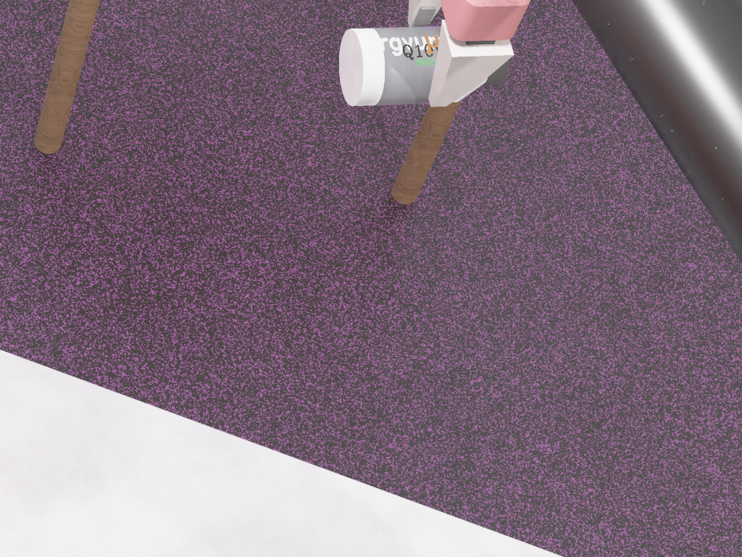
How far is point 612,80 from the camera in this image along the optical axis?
3.108 m

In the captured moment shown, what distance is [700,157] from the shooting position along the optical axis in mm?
1523

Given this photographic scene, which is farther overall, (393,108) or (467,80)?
(393,108)

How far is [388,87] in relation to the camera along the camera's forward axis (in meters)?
1.850

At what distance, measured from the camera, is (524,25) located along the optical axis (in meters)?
3.120

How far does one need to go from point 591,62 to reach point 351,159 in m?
0.331

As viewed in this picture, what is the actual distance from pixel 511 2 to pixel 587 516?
1125 mm

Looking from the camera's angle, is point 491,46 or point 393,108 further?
point 393,108

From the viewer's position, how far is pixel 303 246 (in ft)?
9.452

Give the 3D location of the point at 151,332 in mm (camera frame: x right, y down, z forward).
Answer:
(-219, 54, 2778)

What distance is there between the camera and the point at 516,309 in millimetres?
2905

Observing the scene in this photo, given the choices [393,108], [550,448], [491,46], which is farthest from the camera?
[393,108]

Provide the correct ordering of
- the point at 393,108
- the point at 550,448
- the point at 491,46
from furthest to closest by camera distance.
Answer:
the point at 393,108 > the point at 550,448 > the point at 491,46

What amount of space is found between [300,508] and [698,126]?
579mm

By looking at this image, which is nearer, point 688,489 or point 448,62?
point 448,62

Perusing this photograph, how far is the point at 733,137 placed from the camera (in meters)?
1.508

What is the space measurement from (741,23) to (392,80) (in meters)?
0.360

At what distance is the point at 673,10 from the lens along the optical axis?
1.548 m

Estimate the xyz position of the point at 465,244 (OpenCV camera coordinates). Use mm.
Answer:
(100, -35, 2934)

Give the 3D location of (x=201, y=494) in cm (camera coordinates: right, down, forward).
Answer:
(-12.1, 15.4, 197.8)

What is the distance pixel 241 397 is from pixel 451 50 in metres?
1.038

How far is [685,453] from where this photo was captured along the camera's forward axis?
2.859 meters

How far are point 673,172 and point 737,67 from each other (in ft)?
5.052
